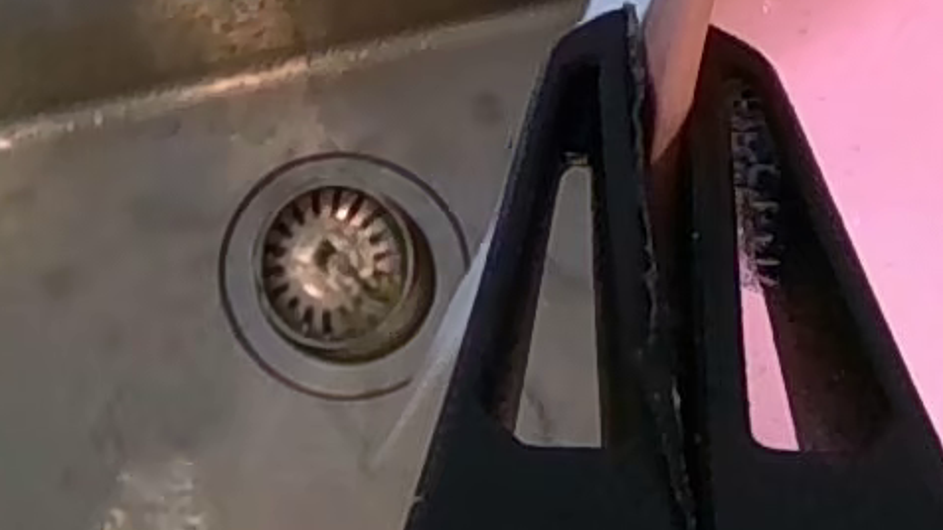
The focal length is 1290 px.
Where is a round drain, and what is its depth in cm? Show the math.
Pixel: (341, 246)
Edges: (284, 381), (386, 163)
Size in the image = √((386 - 284)² + (381 - 163)²) = 241 px
True size ≈ 11.8 cm
Distance = focal length × true size / size in the image = 1290 × 11.8 / 241 = 63.2 cm
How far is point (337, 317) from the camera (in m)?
0.61
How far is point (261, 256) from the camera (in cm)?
60.8
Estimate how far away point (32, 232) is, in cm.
58.1
